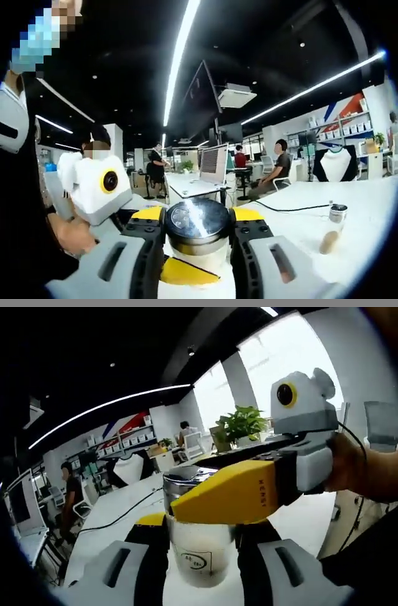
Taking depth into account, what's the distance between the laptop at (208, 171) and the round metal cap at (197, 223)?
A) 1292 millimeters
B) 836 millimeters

B) 836 millimeters

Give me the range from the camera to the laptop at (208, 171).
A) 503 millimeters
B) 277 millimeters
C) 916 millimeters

C) 916 millimeters

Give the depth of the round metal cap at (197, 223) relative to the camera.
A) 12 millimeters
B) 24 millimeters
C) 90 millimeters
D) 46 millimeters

C) 90 millimeters

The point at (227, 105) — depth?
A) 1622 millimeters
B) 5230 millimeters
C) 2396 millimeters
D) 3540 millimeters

D) 3540 millimeters

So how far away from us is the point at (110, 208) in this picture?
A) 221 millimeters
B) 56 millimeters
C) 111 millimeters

C) 111 millimeters

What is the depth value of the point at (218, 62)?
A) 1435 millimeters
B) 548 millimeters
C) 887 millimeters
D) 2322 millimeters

D) 2322 millimeters

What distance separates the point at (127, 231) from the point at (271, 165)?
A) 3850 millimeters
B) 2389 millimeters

A) 3850 millimeters

